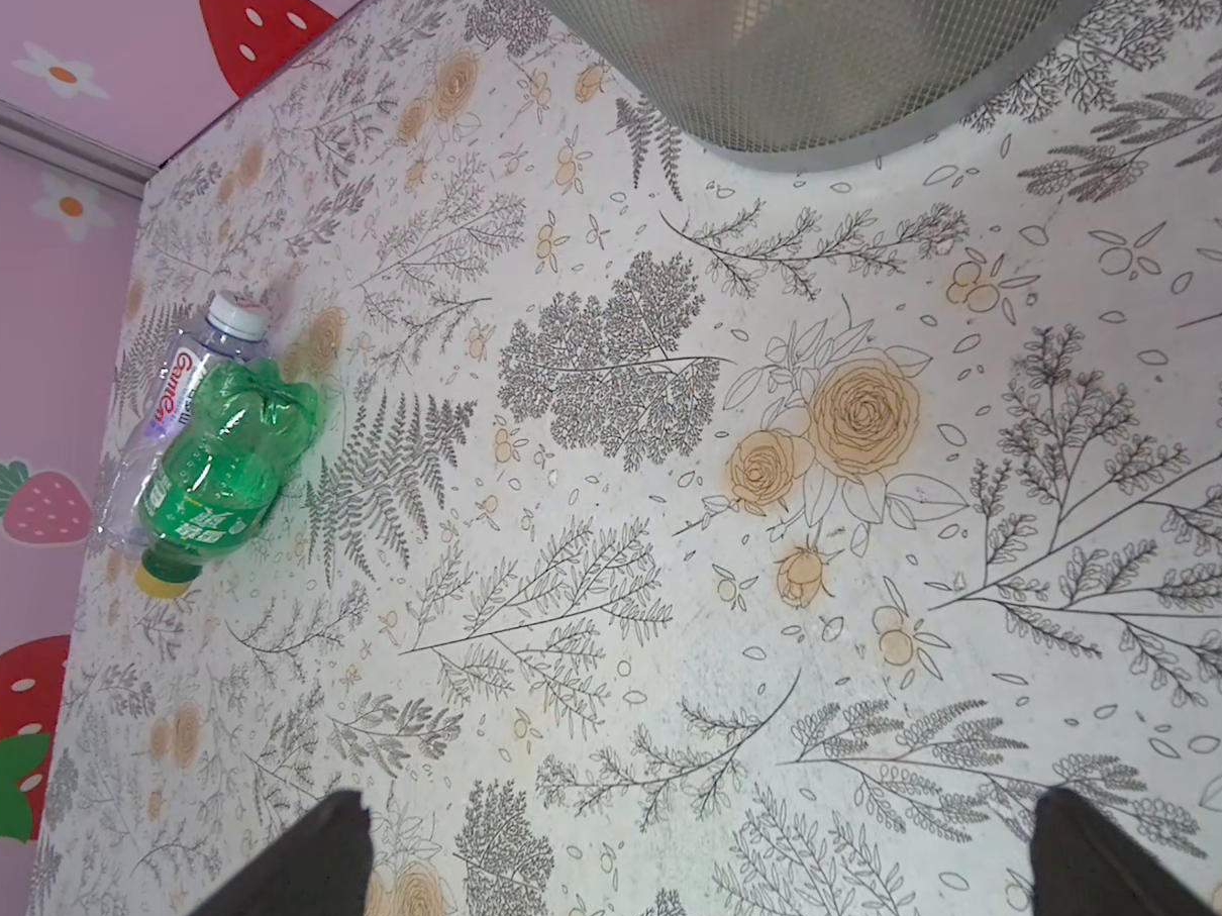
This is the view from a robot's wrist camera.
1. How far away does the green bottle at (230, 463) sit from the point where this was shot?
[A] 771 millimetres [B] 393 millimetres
[B]
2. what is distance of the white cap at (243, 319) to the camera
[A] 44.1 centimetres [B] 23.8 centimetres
[A]
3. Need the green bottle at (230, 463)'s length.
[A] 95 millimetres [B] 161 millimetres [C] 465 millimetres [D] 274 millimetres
[B]
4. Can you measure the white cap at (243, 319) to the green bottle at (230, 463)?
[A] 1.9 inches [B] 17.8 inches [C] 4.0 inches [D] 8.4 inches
[C]
